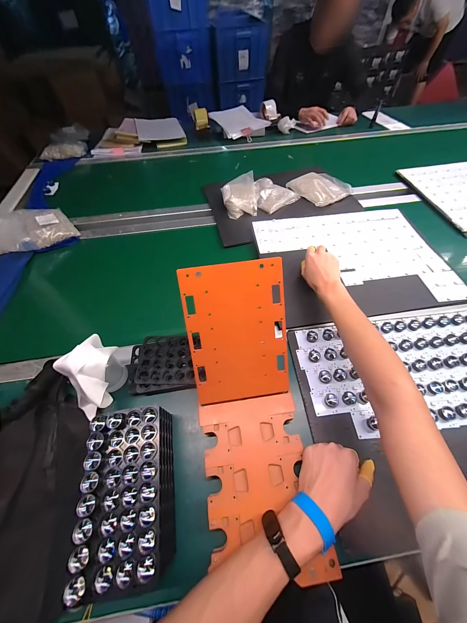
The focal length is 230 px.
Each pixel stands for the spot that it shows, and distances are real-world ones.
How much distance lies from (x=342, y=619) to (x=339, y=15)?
1.982m

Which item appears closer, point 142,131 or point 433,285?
point 433,285

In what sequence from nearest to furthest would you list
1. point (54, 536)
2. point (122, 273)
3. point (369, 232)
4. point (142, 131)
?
point (54, 536) < point (369, 232) < point (122, 273) < point (142, 131)

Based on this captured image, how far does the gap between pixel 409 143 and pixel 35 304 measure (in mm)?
1628

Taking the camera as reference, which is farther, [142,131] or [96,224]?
[142,131]

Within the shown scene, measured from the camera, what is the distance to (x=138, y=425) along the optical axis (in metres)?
0.344

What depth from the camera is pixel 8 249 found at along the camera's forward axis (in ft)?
2.190

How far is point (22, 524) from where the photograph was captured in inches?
13.05

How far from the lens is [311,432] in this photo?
1.345 feet

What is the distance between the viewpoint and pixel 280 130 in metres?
1.081

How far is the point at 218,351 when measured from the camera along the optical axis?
0.378 m

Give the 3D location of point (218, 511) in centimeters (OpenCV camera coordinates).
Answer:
(-2.1, 28.9, 33.0)

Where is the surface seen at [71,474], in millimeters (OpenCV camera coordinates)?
(-264, 265, 371)

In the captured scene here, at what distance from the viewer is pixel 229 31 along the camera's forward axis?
1.568 metres

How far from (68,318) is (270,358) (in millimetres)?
840

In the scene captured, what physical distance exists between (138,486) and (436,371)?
1.835 feet

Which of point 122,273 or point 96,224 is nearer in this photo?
point 96,224

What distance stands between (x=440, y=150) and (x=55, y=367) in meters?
1.614

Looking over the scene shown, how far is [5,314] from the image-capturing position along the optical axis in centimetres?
58.9

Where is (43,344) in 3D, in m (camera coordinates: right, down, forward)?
(-0.640, 0.113, 0.768)

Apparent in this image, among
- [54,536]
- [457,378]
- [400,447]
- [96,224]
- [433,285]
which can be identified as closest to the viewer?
[400,447]

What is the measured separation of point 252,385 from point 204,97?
2360 mm

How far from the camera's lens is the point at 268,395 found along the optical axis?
39.8 centimetres
